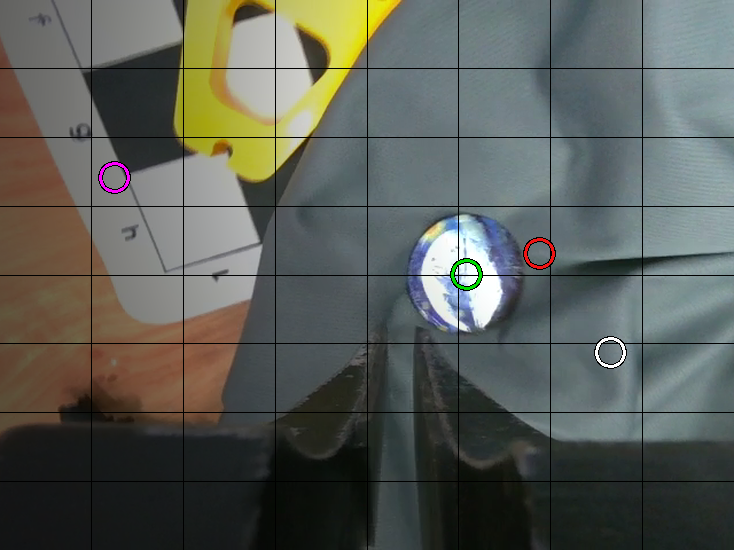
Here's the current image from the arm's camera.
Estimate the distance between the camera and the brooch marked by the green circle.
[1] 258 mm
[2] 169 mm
2
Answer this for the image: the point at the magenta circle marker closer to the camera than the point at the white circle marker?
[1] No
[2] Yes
1
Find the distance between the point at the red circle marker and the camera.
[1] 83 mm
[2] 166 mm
2
